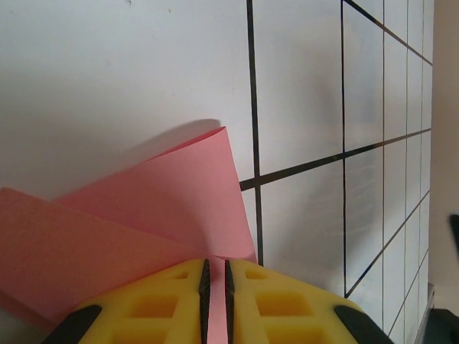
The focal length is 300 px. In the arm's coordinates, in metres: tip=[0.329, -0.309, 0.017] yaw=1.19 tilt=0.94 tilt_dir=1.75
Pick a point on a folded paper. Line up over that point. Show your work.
Folded paper: at (161, 198)
Where the gripper would land: (203, 268)
Error right in the picture ≈ -0.016 m
Error up in the picture ≈ 0.024 m
Picture right, in the arm's axes = (cos(yaw), sin(yaw)) = (cos(1.19), sin(1.19)) = (0.372, 0.928)
Picture up, in the arm's axes = (-sin(yaw), cos(yaw)) = (-0.928, 0.372)
Move = error right * picture right + error up * picture up = -0.016 * (0.372, 0.928) + 0.024 * (-0.928, 0.372) = (-0.028, -0.006) m
New position = tip + move = (0.329, -0.309) + (-0.028, -0.006) = (0.301, -0.315) m
Distance to move = sqrt((-0.028)^2 + (-0.006)^2) = 0.029 m
Lined up to begin with (within 0.02 m)? 0.029 >= 0.02, so no
